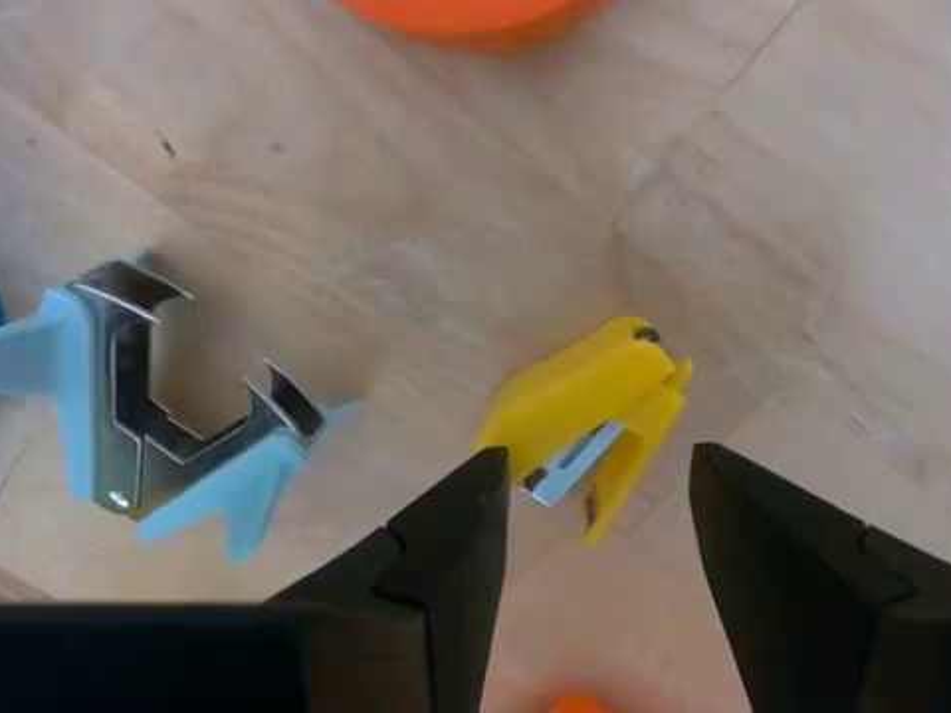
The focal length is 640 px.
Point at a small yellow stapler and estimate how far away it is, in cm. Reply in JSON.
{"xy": [587, 428], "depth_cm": 11.1}
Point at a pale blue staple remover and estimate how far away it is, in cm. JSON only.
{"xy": [147, 405], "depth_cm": 11.4}
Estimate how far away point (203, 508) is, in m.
0.114
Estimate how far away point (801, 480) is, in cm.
13.1
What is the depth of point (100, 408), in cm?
10.7
